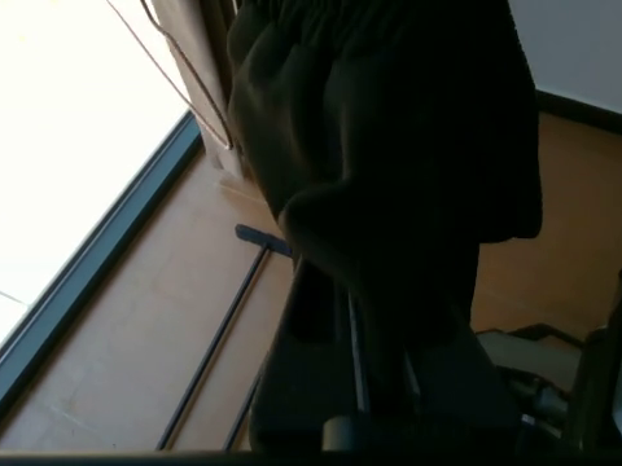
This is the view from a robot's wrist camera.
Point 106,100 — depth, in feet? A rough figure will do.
Estimated at 4 feet.

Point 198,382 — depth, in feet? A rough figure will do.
Estimated at 4 feet.

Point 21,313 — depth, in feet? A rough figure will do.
Estimated at 4 feet.

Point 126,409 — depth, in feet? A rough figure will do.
Estimated at 3 feet.

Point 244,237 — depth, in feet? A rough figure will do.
Estimated at 4 feet.

